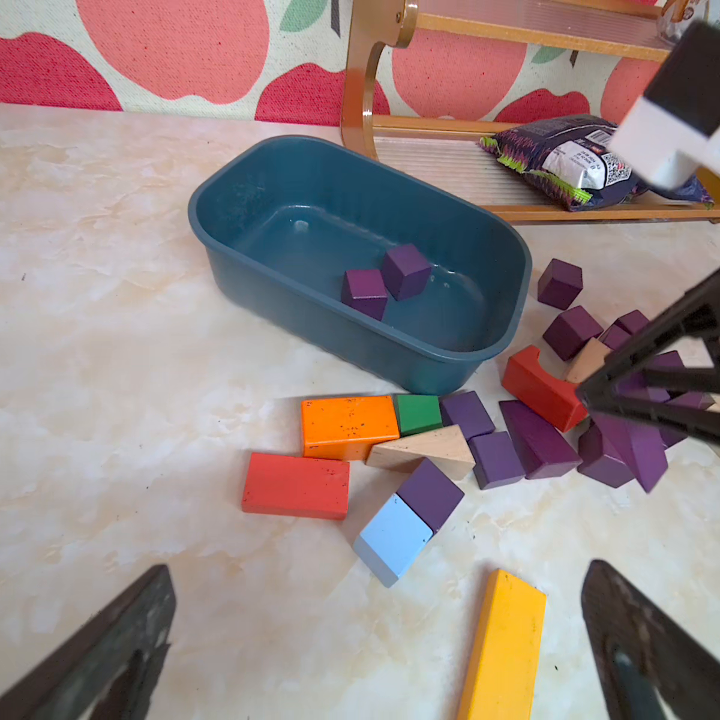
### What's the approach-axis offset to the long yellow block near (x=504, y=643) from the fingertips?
Around 0.060 m forward.

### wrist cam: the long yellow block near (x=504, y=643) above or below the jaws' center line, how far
It's 0.132 m down.

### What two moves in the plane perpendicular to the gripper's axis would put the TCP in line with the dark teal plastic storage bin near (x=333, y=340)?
The sideways and vertical offset from the gripper's axis to the dark teal plastic storage bin near (x=333, y=340) is 0.028 m to the left and 0.034 m down.

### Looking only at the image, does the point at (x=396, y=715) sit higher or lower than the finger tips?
The point at (x=396, y=715) is lower in the image.

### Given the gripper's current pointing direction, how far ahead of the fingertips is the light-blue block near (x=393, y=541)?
It's 0.085 m.

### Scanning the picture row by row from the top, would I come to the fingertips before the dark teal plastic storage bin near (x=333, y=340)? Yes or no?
No.

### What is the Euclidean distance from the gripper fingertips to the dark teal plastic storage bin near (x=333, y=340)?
The fingertips are 0.202 m from the dark teal plastic storage bin near (x=333, y=340).

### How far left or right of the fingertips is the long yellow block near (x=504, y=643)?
0.068 m to the right, approximately.

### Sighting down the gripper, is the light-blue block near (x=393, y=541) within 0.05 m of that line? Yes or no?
no

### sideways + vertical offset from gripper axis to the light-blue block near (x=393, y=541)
The sideways and vertical offset from the gripper's axis to the light-blue block near (x=393, y=541) is 0.011 m to the right and 0.091 m down.

